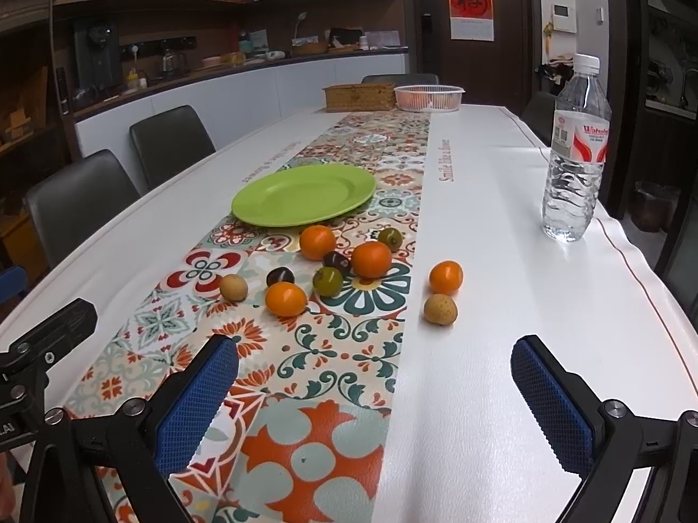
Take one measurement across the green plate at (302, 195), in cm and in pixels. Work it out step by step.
Physical size: about 21.7 cm
Edge pixels: (232, 207), (375, 182)
Apparent size = sqrt((375 - 232)^2 + (207 - 182)^2) = 145 px
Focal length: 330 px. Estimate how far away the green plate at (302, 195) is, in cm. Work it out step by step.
Depth = focal length * physical size / apparent size = 330 * 21.7 / 145 = 49.4 cm
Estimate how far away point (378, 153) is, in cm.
68.8
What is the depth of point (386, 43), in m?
2.039
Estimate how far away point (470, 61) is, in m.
2.201
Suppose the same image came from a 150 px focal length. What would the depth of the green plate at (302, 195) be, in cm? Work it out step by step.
Depth = focal length * physical size / apparent size = 150 * 21.7 / 145 = 22.4 cm
